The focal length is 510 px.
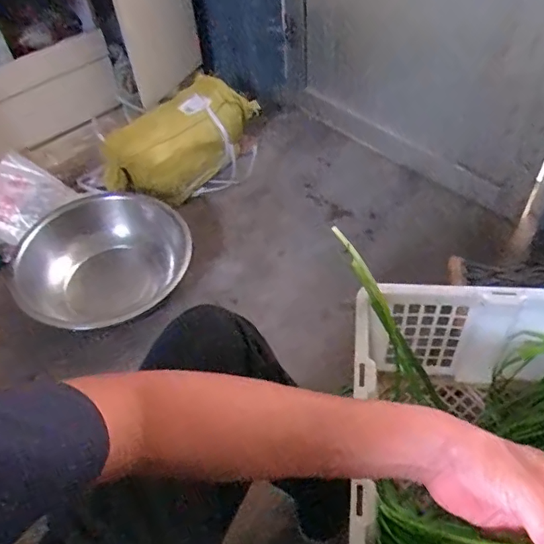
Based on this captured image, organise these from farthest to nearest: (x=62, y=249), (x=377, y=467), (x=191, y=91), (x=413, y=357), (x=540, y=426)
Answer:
(x=191, y=91) > (x=62, y=249) > (x=413, y=357) > (x=540, y=426) > (x=377, y=467)

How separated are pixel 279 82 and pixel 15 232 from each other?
83.3 centimetres

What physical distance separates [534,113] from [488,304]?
67.4 centimetres

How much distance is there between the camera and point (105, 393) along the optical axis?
33.8 cm

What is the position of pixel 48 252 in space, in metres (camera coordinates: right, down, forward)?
(-0.495, -0.044, 1.126)

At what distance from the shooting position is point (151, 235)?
3.678 ft

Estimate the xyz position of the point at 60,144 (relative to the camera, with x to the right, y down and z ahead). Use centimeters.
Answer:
(-50.6, -30.5, 121.5)

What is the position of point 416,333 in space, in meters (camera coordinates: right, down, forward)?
(0.173, 0.073, 0.608)

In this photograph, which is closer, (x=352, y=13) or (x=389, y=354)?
(x=389, y=354)

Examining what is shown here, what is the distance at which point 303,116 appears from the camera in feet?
4.50

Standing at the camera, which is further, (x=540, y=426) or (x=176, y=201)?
(x=176, y=201)

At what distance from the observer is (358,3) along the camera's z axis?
1.19 meters

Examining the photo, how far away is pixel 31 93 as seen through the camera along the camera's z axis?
1.17m

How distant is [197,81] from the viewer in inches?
48.40

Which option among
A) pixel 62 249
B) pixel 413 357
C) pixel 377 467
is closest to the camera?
pixel 377 467

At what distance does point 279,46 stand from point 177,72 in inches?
19.00

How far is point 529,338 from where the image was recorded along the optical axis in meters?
0.57

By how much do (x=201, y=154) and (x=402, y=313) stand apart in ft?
2.50

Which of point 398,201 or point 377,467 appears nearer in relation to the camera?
point 377,467

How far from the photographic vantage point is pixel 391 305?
570mm

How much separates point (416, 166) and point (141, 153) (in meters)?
0.69

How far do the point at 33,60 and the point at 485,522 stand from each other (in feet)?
3.71

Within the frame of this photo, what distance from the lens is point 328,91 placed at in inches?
52.78
